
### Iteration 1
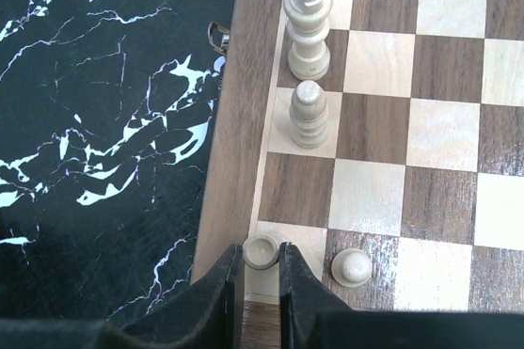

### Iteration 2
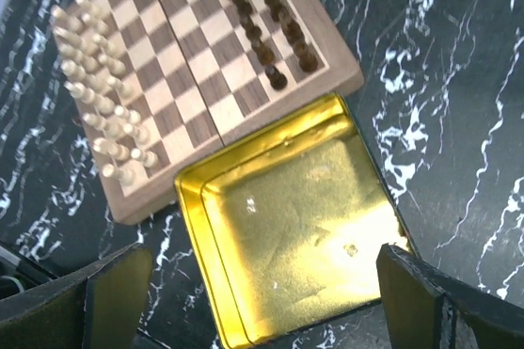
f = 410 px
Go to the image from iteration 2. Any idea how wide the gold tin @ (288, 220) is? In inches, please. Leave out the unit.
6.9
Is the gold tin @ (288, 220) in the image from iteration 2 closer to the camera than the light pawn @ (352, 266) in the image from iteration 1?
No
